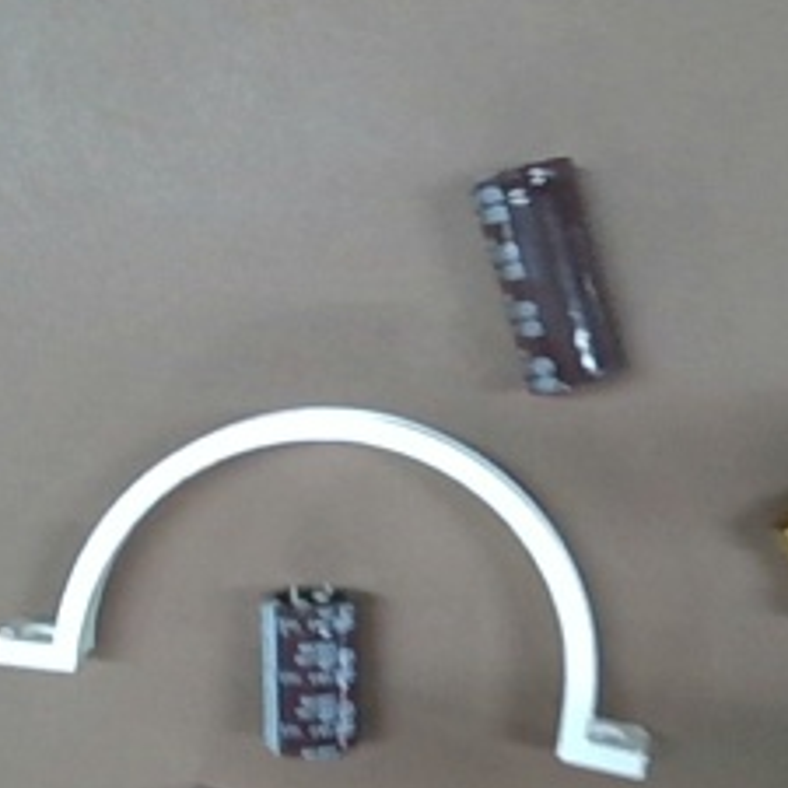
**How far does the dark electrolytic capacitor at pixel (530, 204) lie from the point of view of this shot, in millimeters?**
369 mm.

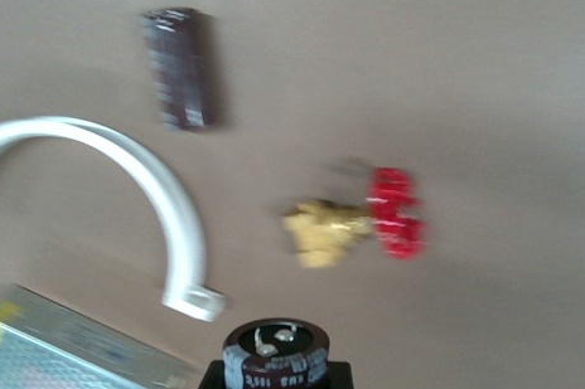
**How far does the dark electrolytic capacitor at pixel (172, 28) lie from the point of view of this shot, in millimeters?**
248 mm.

